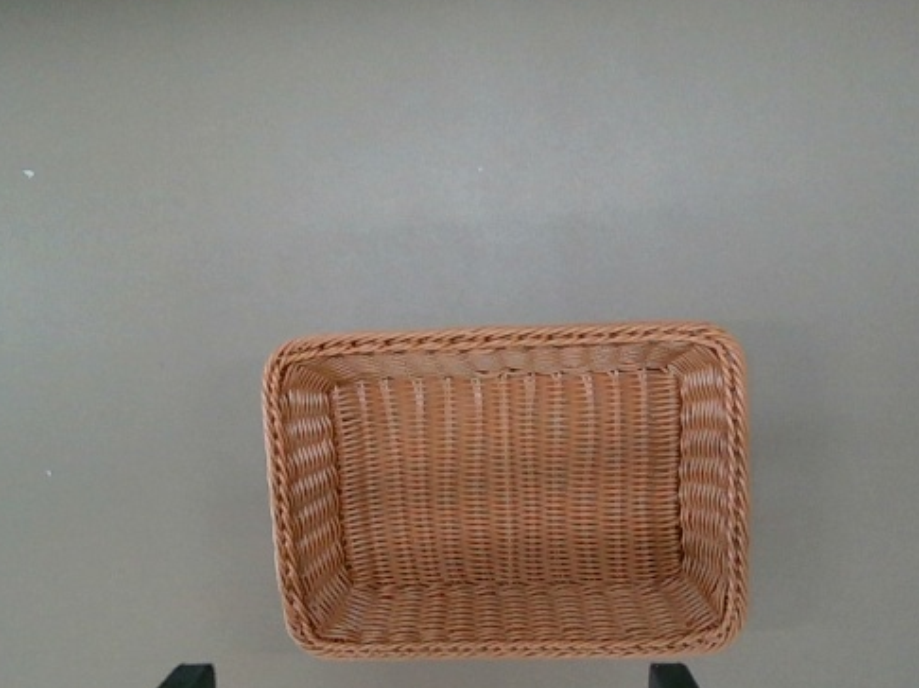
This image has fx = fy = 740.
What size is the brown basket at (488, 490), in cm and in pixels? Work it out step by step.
Actual span ≈ 33.6 cm
Edge pixels: (273, 498), (746, 486)
Span in pixels = sqrt((746 - 273)^2 + (498 - 486)^2) = 473 px
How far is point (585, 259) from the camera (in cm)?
56.2
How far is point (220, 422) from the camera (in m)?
0.595
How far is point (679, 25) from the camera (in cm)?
53.7
